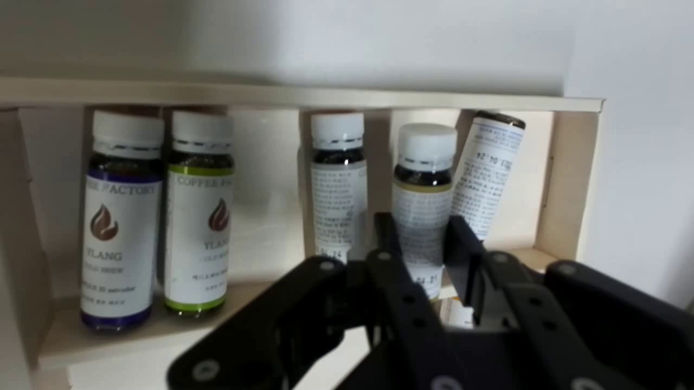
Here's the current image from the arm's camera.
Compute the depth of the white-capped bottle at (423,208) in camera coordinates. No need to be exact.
About 6 inches
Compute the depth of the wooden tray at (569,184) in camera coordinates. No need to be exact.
About 9 inches
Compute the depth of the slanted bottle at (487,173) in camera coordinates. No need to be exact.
About 7 inches
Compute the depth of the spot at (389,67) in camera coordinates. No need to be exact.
About 7 inches
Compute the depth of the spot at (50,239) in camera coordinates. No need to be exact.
About 6 inches
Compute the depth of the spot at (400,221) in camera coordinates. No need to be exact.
About 6 inches
